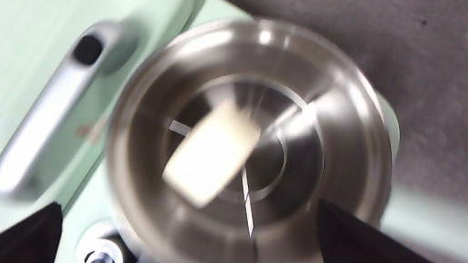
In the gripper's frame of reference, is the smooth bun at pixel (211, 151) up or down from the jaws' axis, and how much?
Down: 1.2 inches
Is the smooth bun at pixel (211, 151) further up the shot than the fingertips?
Yes
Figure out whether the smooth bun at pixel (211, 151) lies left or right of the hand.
Right
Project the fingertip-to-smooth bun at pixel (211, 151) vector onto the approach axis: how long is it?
4.1 inches
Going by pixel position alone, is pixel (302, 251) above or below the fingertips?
Below
